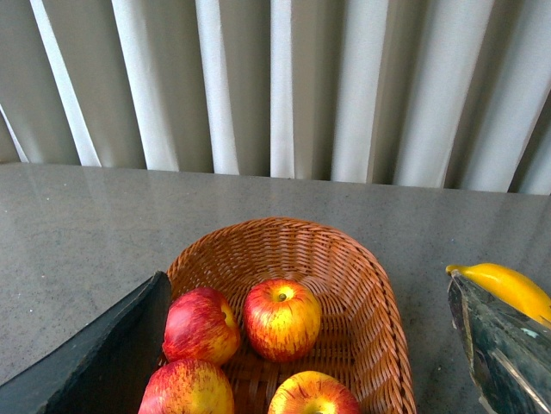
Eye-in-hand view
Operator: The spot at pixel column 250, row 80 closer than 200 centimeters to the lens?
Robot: Yes
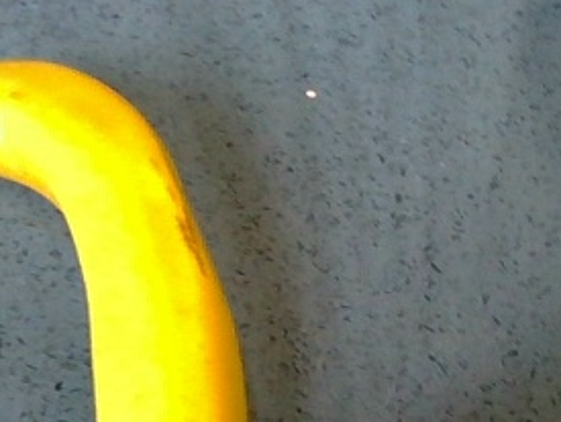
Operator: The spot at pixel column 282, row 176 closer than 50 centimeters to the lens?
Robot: Yes
